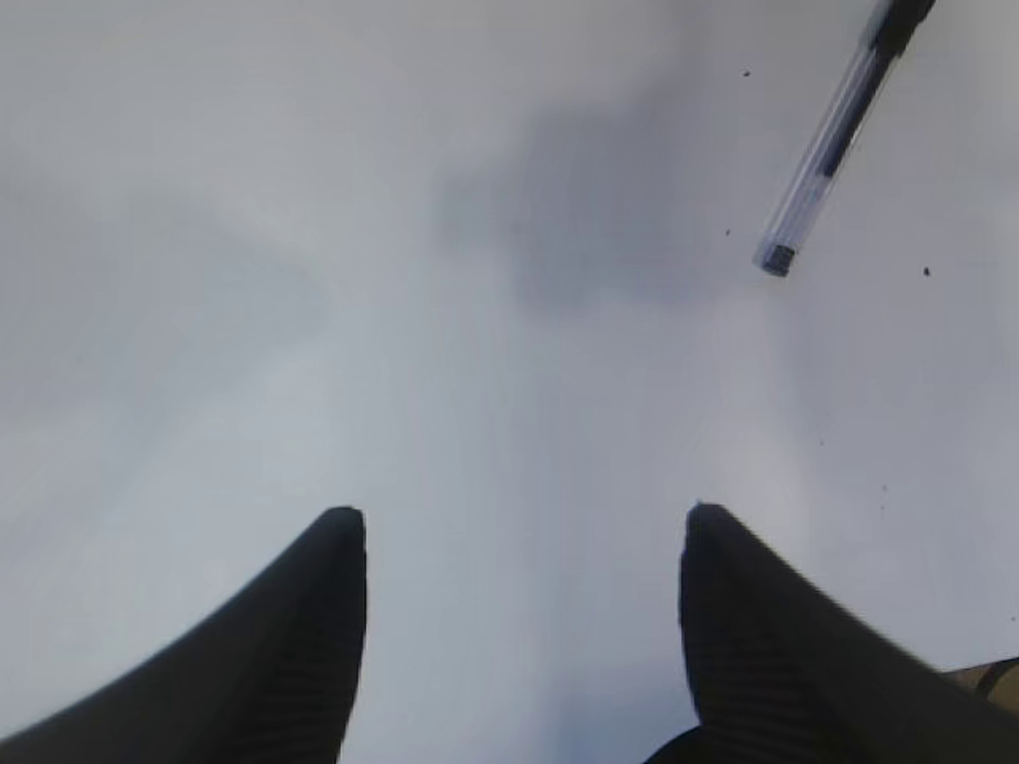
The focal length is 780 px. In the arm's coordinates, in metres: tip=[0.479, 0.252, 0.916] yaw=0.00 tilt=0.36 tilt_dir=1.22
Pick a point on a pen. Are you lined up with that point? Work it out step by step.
Pen: pixel (876, 59)
Where the gripper would land: (465, 436)
Gap right in the image ≈ 0.139 m
Gap up in the image ≈ 0.128 m
Image right, in the arm's axes = (cos(yaw), sin(yaw)) = (cos(0.00), sin(0.00)) = (1.000, 0.000)
Image up, in the arm's axes = (-sin(yaw), cos(yaw)) = (0.000, 1.000)
Move = gap right * image right + gap up * image up = 0.139 * (1.000, 0.000) + 0.128 * (0.000, 1.000) = (0.139, 0.128) m
Target = tip + move = (0.479, 0.252) + (0.139, 0.128) = (0.618, 0.380) m
Length of the move = sqrt(0.139^2 + 0.128^2) = 0.189 m
Lined up (within 0.02 m)? 0.189 >= 0.02, so no
